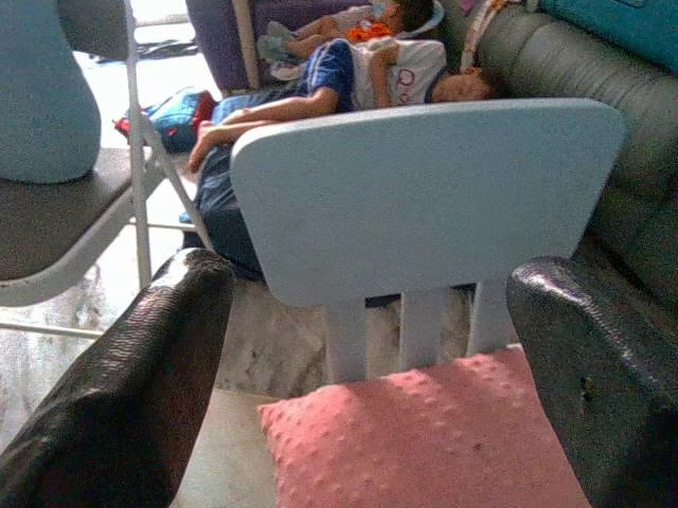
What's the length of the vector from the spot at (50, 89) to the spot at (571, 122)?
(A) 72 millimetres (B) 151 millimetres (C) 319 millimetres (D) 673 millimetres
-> D
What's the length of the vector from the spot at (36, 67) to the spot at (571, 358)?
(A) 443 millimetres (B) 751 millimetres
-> B
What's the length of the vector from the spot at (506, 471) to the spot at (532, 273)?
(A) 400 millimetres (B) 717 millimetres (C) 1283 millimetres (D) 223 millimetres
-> A
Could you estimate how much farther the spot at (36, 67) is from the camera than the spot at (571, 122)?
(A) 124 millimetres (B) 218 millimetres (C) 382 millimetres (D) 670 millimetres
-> B
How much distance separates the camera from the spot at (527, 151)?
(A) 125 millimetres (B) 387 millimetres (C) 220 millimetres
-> B
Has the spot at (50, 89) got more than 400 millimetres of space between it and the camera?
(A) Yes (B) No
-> A
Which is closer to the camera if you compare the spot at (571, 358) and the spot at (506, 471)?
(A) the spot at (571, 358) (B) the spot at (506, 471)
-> A
